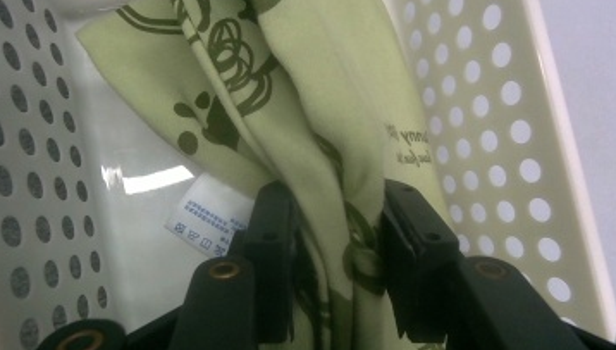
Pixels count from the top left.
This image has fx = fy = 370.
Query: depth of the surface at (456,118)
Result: roughly 16.1cm
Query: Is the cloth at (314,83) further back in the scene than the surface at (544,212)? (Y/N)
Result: N
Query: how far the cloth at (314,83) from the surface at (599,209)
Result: roughly 21.5cm
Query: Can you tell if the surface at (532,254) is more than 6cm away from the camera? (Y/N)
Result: Y
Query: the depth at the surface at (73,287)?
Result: roughly 12.3cm
